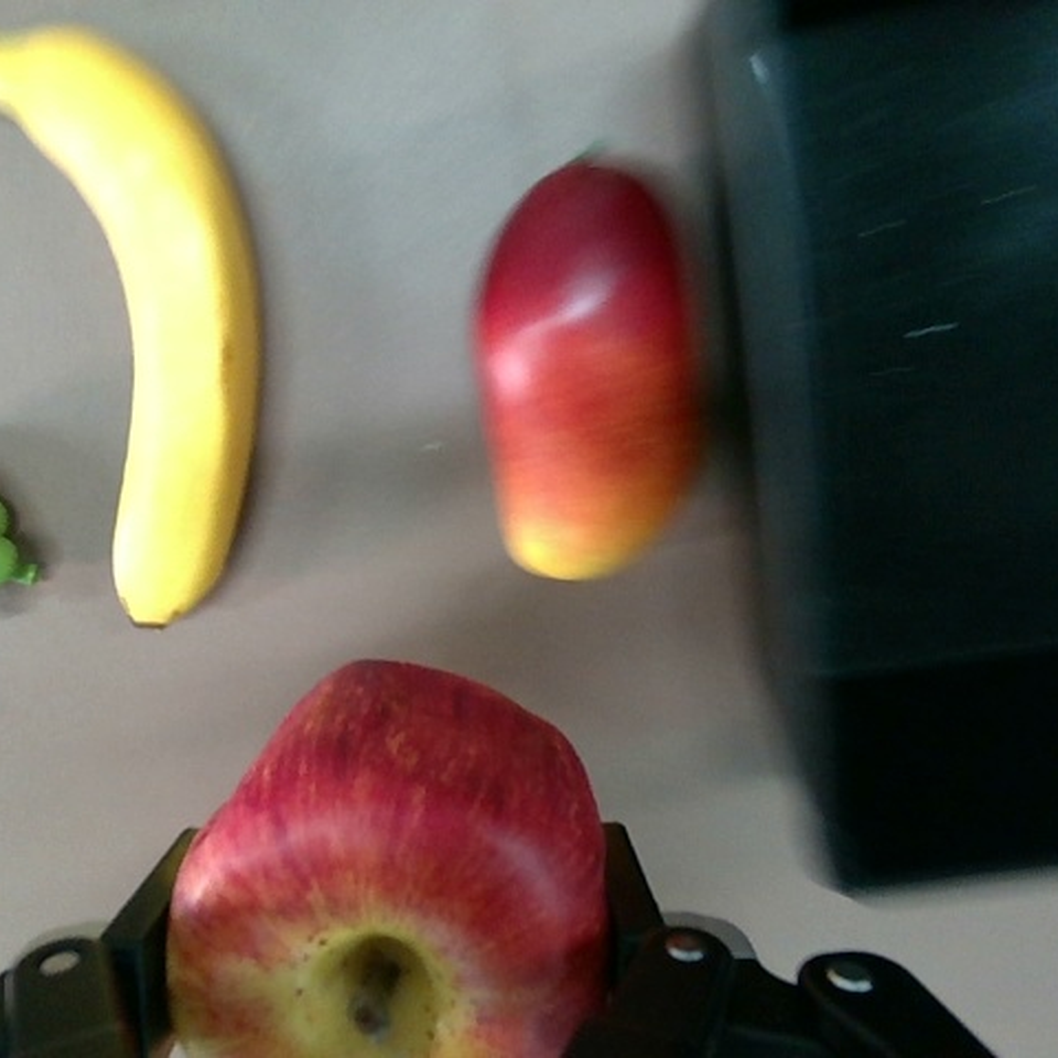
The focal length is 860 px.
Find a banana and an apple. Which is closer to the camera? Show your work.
Banana: pixel (102, 115), depth ≈ 23.5 cm
Apple: pixel (391, 893), depth ≈ 12.1 cm
Depths: 12.1 < 23.5
Closer to the camera: apple
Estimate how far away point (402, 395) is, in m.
0.286
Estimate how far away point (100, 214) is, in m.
0.244
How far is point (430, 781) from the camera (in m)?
0.129
